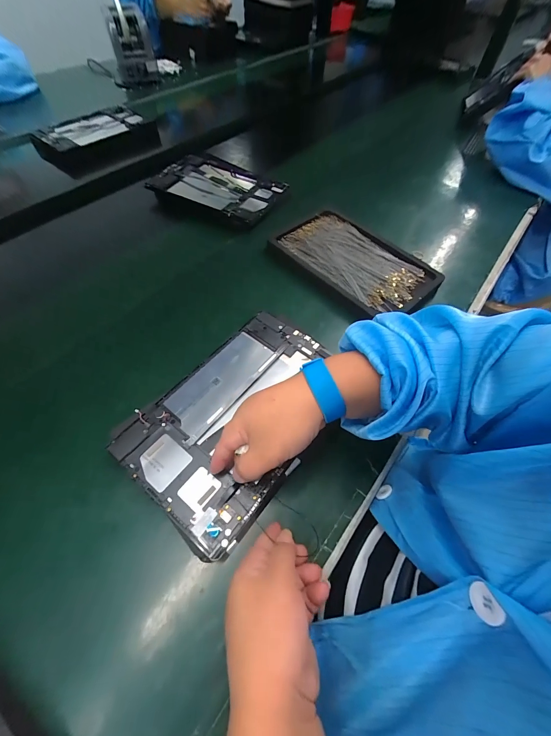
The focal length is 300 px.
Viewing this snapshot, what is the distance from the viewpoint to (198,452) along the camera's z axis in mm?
294

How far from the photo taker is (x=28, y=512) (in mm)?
277

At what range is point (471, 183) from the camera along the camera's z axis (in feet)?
2.52

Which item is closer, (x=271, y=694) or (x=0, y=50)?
(x=271, y=694)

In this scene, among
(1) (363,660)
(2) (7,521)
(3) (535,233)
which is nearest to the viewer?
(1) (363,660)

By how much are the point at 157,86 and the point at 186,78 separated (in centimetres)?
13.6

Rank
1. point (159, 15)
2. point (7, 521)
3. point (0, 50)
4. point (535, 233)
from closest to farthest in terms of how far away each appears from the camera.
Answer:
point (7, 521), point (535, 233), point (0, 50), point (159, 15)

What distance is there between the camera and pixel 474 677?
155 mm

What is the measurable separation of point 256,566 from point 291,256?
0.41m

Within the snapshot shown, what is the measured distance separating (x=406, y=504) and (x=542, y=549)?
0.393 ft

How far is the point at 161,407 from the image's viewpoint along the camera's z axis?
314 mm

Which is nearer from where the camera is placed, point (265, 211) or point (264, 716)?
point (264, 716)

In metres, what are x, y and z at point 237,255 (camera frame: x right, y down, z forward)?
(-0.064, -0.191, 0.505)

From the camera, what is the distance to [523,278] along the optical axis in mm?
802

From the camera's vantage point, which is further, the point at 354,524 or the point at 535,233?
the point at 535,233

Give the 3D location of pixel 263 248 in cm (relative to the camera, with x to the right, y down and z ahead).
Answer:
(-2.0, -19.8, 49.6)

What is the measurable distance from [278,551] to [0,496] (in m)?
0.26

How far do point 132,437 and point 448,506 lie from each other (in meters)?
0.28

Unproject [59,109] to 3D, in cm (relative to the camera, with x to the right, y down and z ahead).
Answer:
(-69.7, -83.2, 96.0)

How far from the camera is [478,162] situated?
0.76 meters

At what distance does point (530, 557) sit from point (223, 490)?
21.9cm

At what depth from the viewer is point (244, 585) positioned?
0.714 ft

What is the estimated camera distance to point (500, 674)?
5.76 inches
